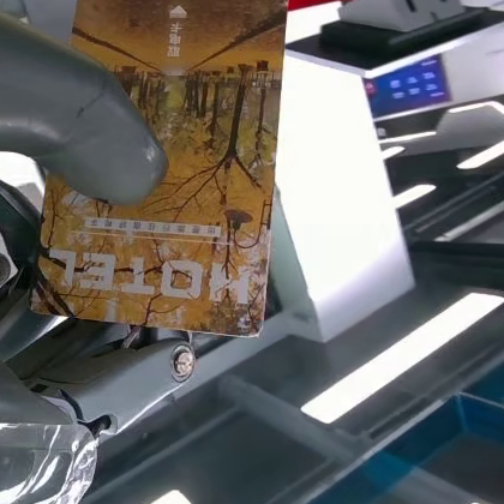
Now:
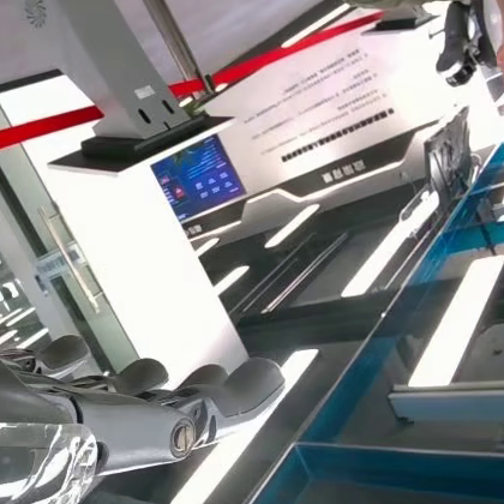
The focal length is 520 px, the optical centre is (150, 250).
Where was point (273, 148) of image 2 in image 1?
[503, 49]
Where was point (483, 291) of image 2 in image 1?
out of view
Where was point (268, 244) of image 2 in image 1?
[463, 164]
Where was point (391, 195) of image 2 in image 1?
out of view
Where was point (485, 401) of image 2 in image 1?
out of view
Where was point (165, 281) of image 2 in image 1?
[343, 187]
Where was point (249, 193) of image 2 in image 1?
[455, 101]
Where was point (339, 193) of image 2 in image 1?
out of view
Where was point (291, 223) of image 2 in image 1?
[499, 145]
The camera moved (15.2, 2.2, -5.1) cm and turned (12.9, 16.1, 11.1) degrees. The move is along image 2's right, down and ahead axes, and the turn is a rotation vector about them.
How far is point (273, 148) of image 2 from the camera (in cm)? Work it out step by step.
Same point in image 1: (503, 49)
Lens distortion: small
Corrected for the turn = (503, 49) rotated by (-12.9, -16.1, -11.1) degrees = (280, 151)
Parallax in x = 280 - 273 = 7 px, too small to triangulate
Depth by eye ≈ 867.6 cm
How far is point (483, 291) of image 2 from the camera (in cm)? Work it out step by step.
Same point in image 1: out of view, so can't triangulate
Depth by eye ≈ 315.6 cm
